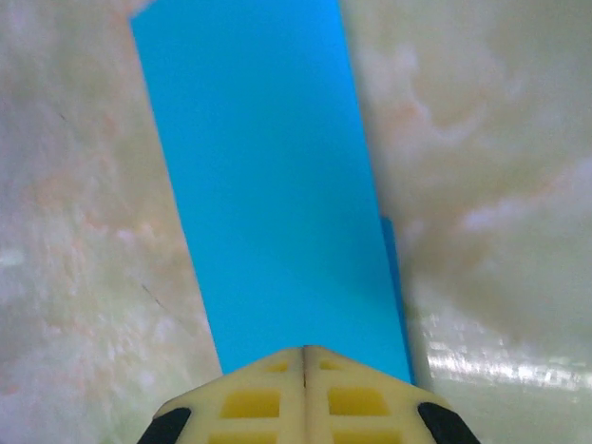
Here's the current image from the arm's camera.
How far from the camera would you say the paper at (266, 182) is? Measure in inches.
The distance from the camera to the paper at (266, 182) is 5.3 inches.
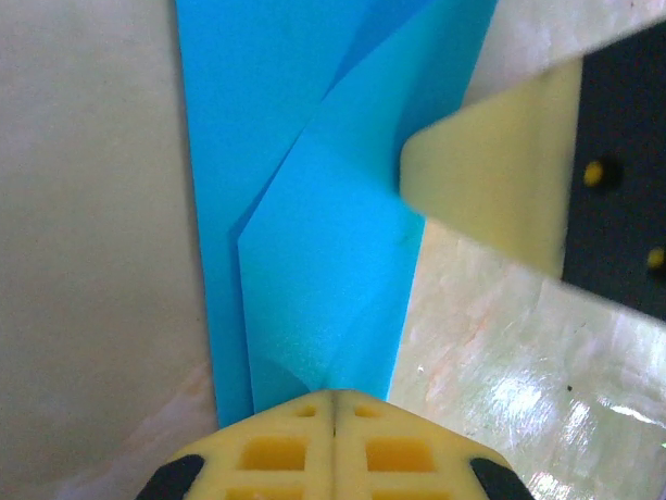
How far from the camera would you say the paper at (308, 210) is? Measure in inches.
The distance from the camera to the paper at (308, 210) is 3.4 inches.
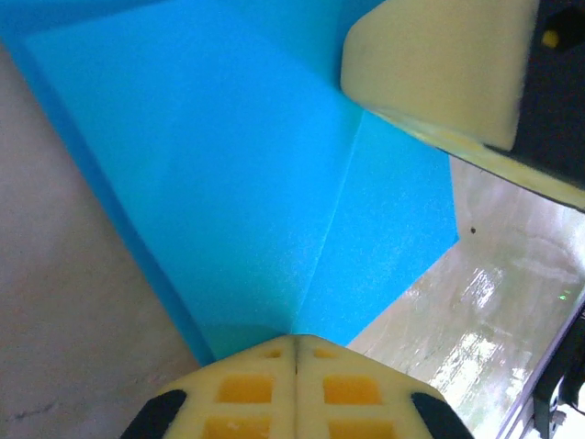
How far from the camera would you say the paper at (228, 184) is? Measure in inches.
The distance from the camera to the paper at (228, 184) is 2.8 inches.
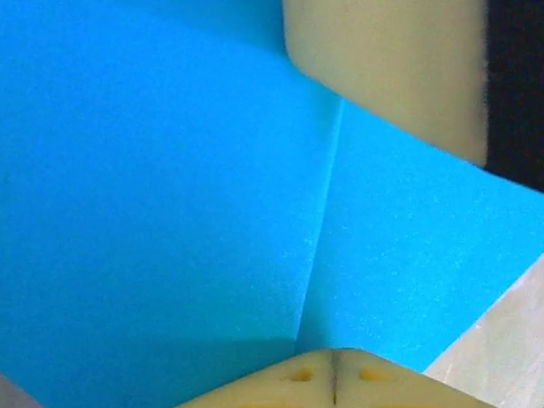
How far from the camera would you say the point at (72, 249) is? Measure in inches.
The distance from the camera to the point at (72, 249) is 2.8 inches.
